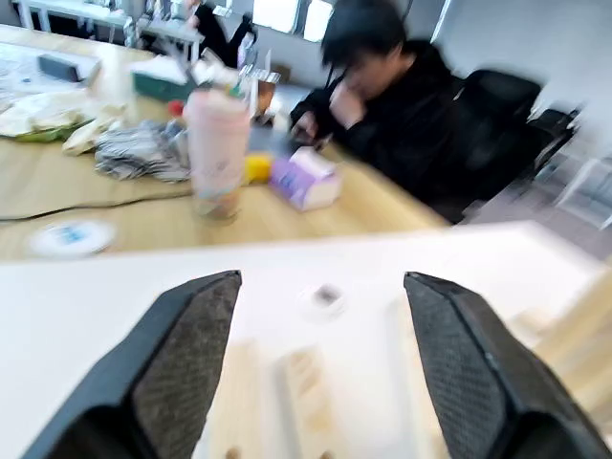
**Question:** camera to the surface at (438, 381) distance pls
Report lengths in centimeters. Leave out the unit.
**Answer:** 7.6

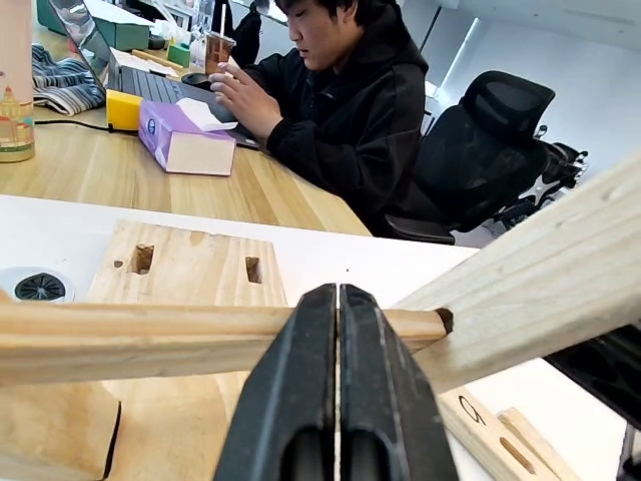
**Question:** camera to the surface at (451, 302) distance pls
Report lengths in centimeters. Leave out the unit.
**Answer:** 10.7

